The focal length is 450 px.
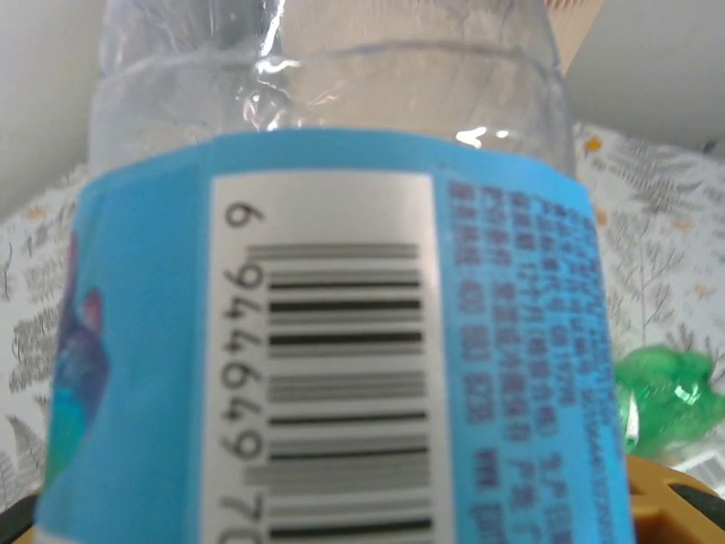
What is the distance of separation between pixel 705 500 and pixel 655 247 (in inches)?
16.77

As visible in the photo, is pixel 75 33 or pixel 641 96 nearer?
pixel 75 33

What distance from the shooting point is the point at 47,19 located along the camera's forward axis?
0.43m

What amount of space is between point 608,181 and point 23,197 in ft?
2.02

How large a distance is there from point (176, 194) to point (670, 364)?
12.69 inches

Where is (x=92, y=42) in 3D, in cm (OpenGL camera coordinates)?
(-28.8, 24.9, -47.9)

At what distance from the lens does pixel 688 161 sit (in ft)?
1.61

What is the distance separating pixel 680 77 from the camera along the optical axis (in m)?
0.56

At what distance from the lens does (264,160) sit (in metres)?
0.05

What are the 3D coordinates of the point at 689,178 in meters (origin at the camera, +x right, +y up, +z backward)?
(0.357, 0.101, -0.475)

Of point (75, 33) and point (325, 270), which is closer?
point (325, 270)

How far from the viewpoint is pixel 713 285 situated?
1.276 feet

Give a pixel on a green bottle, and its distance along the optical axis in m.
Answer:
[668, 385], 0.269 m

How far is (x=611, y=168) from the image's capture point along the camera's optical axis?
1.572 feet

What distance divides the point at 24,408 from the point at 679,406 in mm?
422

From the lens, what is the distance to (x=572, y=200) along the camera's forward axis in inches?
2.45

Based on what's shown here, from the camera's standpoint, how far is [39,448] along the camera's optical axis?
0.938ft

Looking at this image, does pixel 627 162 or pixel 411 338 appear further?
pixel 627 162
